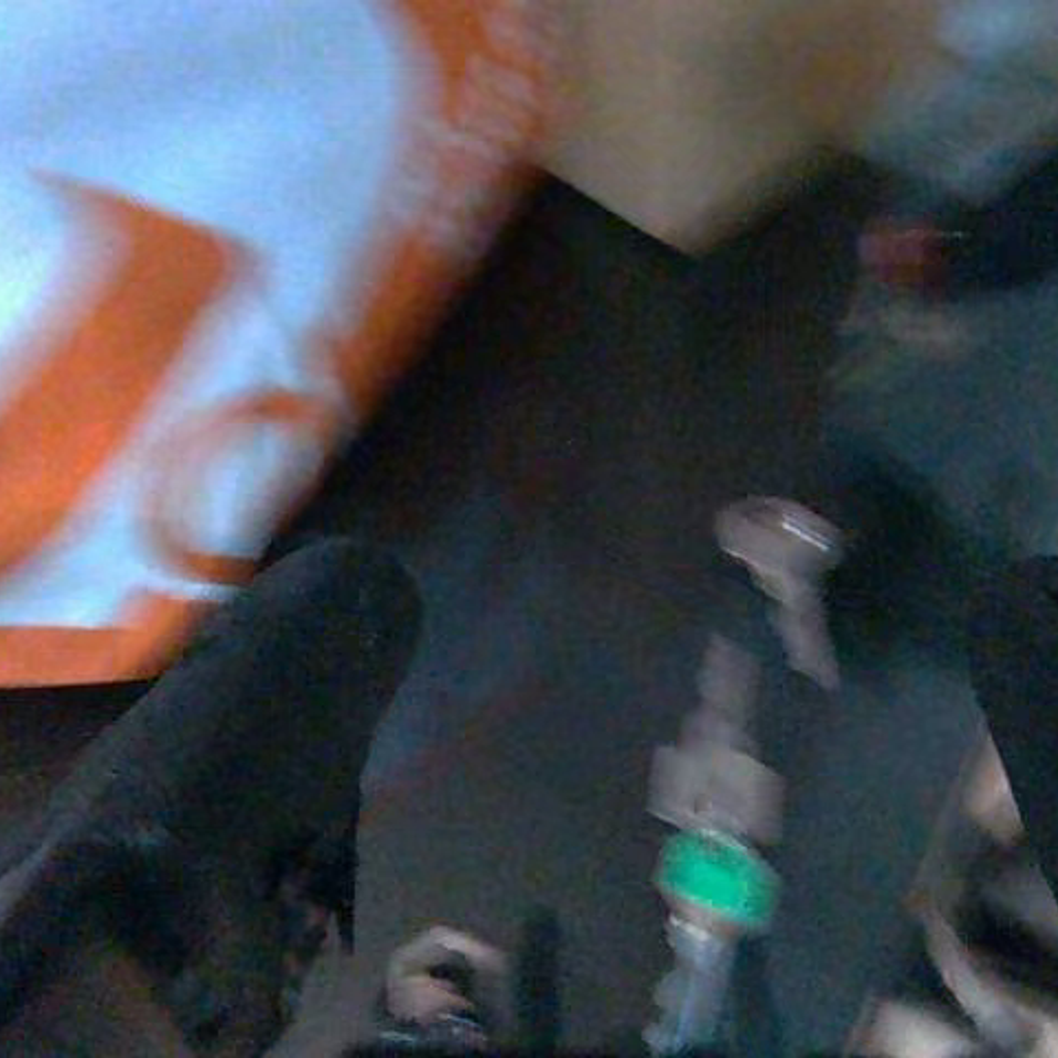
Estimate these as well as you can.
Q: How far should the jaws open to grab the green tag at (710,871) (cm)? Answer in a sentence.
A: The green tag at (710,871) measures 1.7 centimetres across.
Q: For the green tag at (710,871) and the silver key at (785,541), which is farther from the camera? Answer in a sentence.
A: Of the green tag at (710,871) and the silver key at (785,541), the camera is farther from the silver key.
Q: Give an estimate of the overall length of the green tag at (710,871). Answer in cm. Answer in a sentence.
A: Measured end to end, the green tag at (710,871) is approximately 2.9 centimetres.
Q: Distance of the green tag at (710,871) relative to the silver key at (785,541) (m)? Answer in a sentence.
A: A straight line from the silver key at (785,541) to the green tag at (710,871) would be 0.097 metres long.
